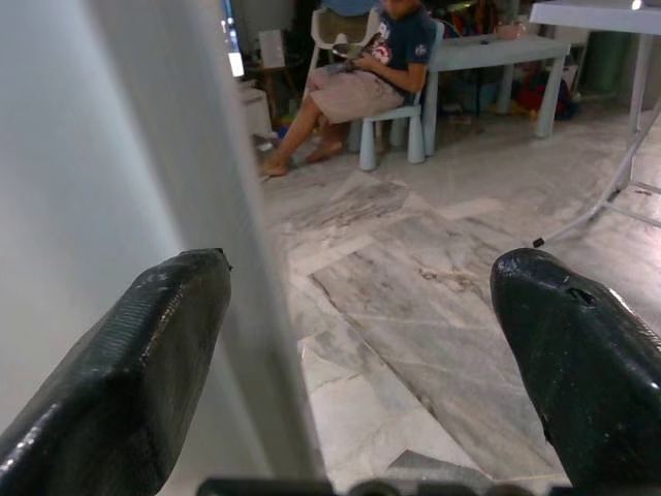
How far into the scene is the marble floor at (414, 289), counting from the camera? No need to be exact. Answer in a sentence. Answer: In this image, the depth of the marble floor at (414, 289) is roughly 52 in.
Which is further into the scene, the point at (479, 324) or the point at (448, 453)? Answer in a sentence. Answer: As for the point at (479, 324) and the point at (448, 453), the farther away is the point at (479, 324).
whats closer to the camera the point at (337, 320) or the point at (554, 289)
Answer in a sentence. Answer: In the comparison between the point at (337, 320) and the point at (554, 289), the closer to the camera is the point at (554, 289).
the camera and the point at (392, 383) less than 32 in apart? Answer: No.
